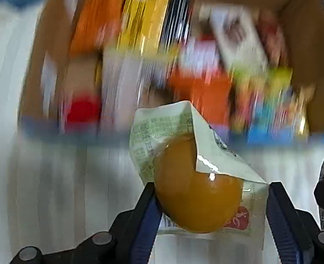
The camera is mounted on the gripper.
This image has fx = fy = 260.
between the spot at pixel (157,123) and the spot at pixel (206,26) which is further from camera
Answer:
The spot at pixel (206,26)
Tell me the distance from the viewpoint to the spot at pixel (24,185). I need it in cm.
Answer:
29.0 centimetres
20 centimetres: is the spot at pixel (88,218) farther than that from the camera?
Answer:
Yep
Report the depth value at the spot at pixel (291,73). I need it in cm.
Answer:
35.2 centimetres
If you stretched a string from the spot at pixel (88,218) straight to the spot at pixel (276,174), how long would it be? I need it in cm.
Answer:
24.6 centimetres
